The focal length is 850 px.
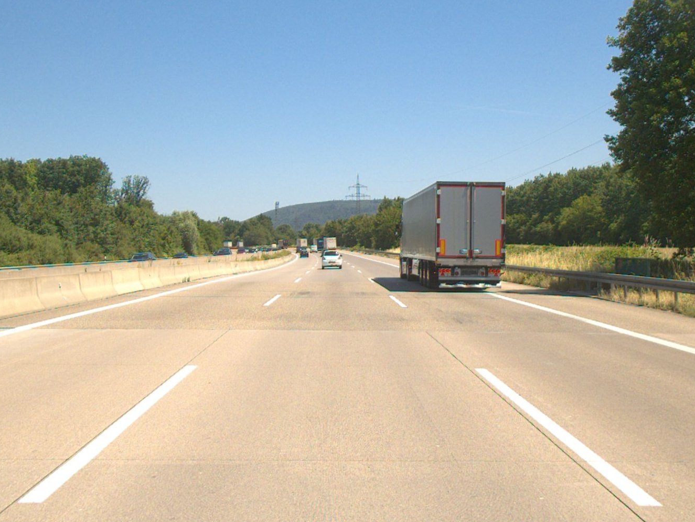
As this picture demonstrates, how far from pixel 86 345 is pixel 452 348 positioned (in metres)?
5.77

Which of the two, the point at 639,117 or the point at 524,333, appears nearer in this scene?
the point at 524,333

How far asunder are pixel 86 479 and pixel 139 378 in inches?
174

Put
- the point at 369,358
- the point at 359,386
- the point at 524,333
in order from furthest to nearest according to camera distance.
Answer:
1. the point at 524,333
2. the point at 369,358
3. the point at 359,386

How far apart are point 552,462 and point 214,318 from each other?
1319 cm

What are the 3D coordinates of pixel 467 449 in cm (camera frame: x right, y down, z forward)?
(94, 140, 662)

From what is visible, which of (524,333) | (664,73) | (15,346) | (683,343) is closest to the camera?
(15,346)

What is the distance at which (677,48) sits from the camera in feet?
96.0

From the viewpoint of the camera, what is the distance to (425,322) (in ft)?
58.8

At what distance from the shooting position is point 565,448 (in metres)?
6.65

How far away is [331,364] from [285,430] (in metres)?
4.17

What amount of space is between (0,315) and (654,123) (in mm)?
21268

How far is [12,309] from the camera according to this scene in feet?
61.5

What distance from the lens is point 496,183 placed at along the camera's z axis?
30532 mm

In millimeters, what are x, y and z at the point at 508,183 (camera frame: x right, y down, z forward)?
(5838, -2675, 30588)

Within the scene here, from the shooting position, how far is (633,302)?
24936 millimetres

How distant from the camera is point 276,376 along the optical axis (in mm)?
10373

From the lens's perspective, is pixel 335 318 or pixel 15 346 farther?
pixel 335 318

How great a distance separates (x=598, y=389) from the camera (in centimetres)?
945

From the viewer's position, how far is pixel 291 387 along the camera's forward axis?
946cm

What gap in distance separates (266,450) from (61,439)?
5.56ft

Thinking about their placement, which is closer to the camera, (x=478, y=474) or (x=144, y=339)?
(x=478, y=474)

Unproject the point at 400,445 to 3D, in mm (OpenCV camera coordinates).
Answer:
(418, 1383, 6688)
